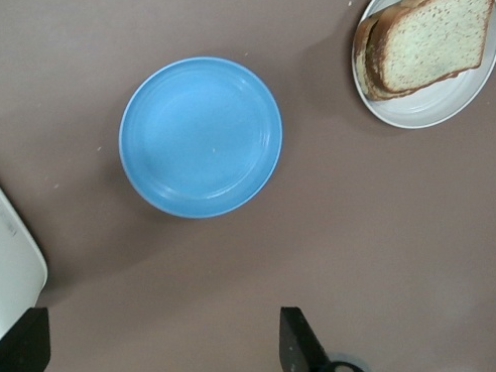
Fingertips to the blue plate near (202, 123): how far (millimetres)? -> About 340mm
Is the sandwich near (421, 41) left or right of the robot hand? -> Right
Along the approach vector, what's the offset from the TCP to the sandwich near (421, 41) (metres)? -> About 0.274m
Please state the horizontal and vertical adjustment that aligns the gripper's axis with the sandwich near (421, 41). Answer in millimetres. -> 261mm to the right and 176mm up
